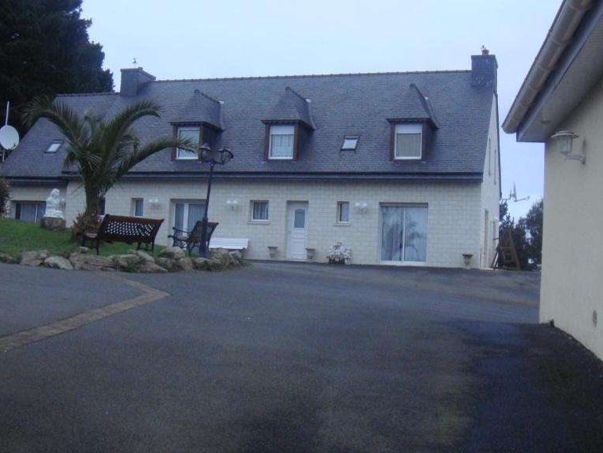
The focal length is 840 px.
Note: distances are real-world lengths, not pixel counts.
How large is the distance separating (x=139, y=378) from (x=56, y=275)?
6.80 metres

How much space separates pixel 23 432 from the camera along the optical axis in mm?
5294

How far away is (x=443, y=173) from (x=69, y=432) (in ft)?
75.1

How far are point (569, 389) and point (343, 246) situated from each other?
21.6 meters

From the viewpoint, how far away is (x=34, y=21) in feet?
145

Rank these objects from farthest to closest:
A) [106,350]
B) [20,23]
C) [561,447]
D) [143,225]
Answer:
1. [20,23]
2. [143,225]
3. [106,350]
4. [561,447]

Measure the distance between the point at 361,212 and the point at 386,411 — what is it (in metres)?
22.5

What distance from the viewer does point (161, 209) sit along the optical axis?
31139 mm

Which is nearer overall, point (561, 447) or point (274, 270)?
point (561, 447)

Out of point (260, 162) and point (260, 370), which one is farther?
point (260, 162)

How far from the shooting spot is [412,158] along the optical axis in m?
28.4

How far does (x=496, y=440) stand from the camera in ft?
17.8

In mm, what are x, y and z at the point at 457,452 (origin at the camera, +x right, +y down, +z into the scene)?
(969, 1403, 5212)

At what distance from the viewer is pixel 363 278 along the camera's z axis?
20.6 m

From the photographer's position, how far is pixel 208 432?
18.1 feet

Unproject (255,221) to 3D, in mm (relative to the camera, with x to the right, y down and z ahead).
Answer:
(-1653, -196, 29872)

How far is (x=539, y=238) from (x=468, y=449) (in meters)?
49.6

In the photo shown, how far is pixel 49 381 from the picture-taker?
641 cm

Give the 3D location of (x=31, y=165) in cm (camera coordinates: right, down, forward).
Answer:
(-1099, -249, 3396)

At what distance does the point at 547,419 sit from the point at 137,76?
1250 inches

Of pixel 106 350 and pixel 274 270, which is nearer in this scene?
pixel 106 350

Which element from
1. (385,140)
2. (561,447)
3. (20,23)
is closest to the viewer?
(561,447)

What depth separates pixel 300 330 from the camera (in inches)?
371
